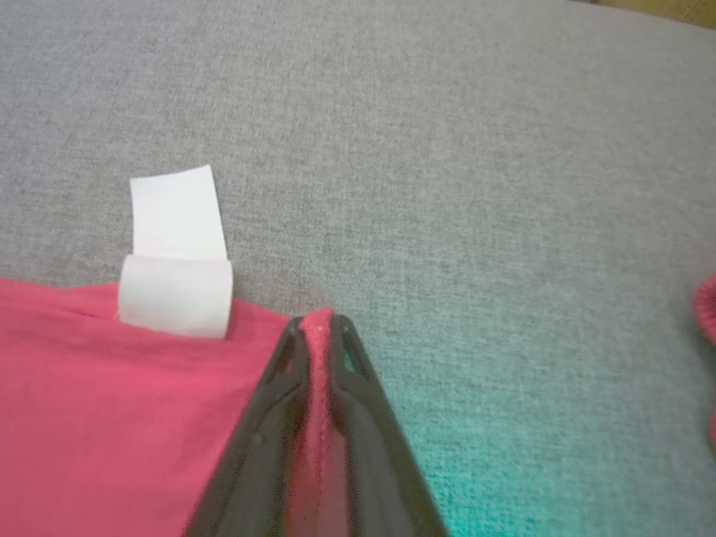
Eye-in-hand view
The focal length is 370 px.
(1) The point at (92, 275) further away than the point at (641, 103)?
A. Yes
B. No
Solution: B
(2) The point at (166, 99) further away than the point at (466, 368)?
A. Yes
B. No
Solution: A
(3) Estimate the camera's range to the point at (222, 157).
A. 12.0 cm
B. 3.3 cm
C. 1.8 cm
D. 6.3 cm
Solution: A
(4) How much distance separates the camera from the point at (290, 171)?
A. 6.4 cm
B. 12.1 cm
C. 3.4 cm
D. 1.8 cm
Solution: B
